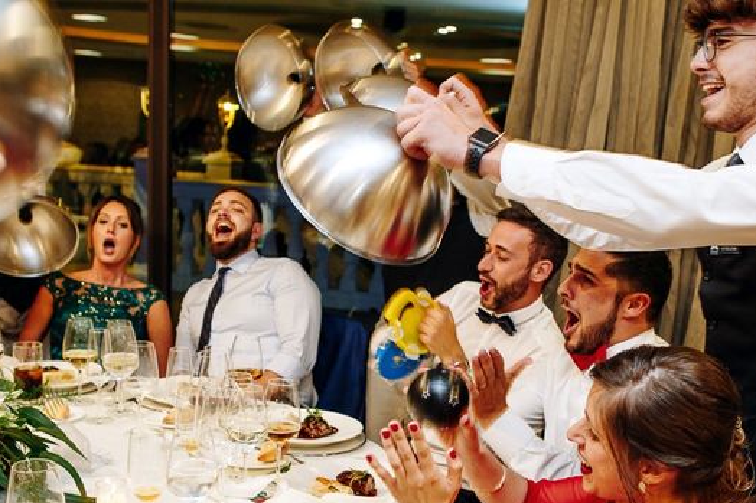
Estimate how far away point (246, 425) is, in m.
1.648
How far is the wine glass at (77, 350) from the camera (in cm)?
227.3
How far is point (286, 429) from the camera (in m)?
1.782
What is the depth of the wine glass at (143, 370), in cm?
223.8
